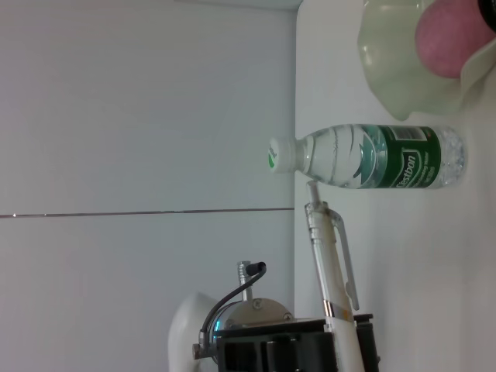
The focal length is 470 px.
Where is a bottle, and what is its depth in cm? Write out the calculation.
Position in the image: (349, 155)
Opposite edges: (268, 156), (466, 156)
Apparent size = 466 - 268 = 198 px
Actual size: about 18.0 cm
Depth = focal length * actual size / apparent size = 470 * 18.0 / 198 = 42.7 cm
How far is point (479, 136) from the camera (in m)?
0.416
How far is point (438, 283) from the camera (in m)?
0.471
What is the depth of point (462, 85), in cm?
35.8
